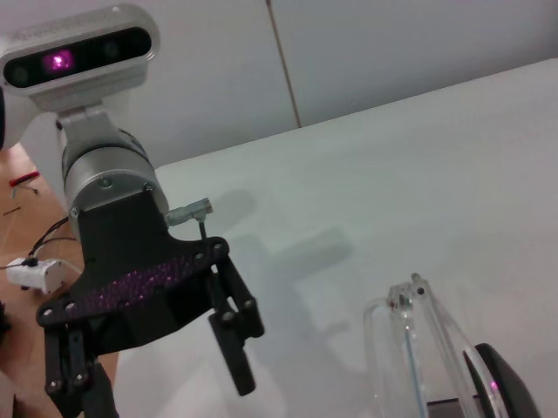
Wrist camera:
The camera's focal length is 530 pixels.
Please report the distance between the lens and the spot at column 374, row 103. I need it in mm. Answer: Looks like 745 mm.
How much distance separates the camera from the spot at column 203, row 102 (mm)? Answer: Maybe 719 mm.
Compared with the spot at column 309, row 381, is the spot at column 404, row 127 closer to the camera? Answer yes or no. Answer: no
